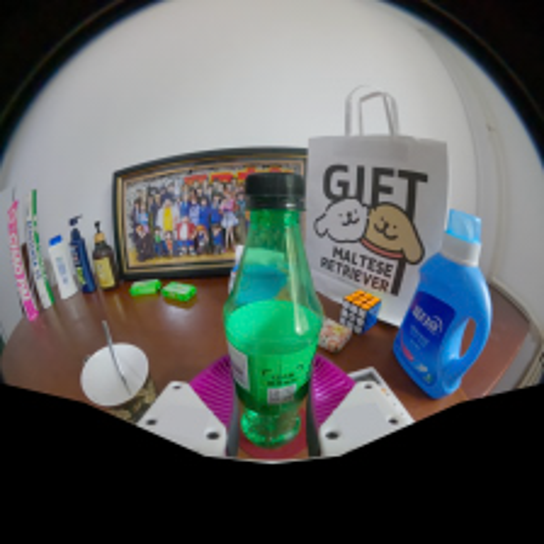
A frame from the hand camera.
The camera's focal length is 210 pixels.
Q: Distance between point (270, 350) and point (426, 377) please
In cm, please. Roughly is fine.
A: Approximately 27 cm
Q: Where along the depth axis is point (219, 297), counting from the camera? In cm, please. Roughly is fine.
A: Approximately 49 cm
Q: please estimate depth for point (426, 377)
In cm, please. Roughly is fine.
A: Approximately 20 cm
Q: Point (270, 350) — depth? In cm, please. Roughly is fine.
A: Approximately 9 cm
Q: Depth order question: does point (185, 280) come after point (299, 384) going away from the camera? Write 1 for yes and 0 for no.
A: 1
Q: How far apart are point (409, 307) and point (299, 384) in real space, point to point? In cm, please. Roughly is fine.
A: Approximately 25 cm
